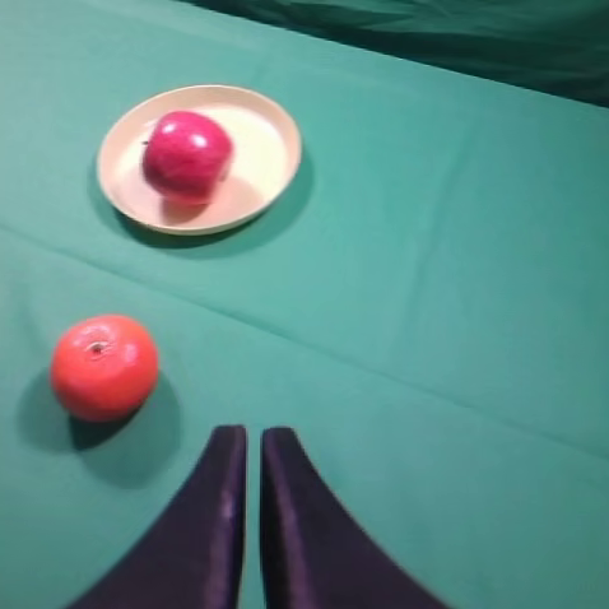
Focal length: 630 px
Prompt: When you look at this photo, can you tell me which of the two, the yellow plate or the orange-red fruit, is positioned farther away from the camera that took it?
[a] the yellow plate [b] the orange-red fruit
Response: [a]

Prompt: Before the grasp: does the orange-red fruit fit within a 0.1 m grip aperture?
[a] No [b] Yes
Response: [b]

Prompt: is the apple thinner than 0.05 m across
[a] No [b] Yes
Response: [a]

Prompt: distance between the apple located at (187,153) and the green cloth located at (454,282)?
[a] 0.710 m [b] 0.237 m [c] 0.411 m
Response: [b]

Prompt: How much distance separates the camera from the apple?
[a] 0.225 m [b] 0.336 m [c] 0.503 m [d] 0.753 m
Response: [c]

